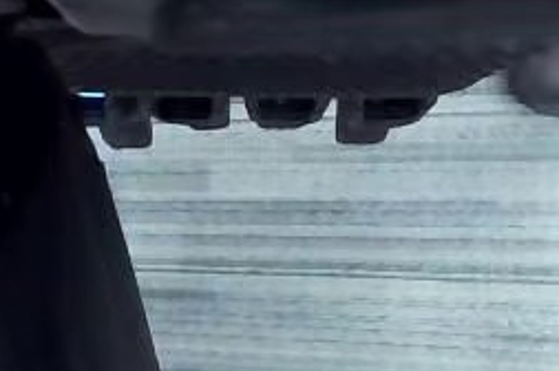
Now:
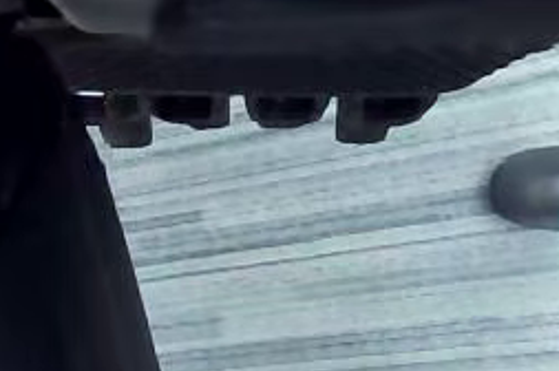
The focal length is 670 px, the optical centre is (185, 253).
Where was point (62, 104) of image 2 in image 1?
on the gripper
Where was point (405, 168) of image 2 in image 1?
hidden
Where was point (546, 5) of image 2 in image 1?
on the gripper
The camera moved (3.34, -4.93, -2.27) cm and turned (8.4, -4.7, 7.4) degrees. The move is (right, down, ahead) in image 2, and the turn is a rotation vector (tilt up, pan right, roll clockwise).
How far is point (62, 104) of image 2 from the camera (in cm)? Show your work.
Same point in image 1: it moves with the camera, so can't triangulate
Depth: about 6.2 cm
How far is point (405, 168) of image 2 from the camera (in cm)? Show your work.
Same point in image 1: hidden, so can't triangulate
Depth: about 53.8 cm
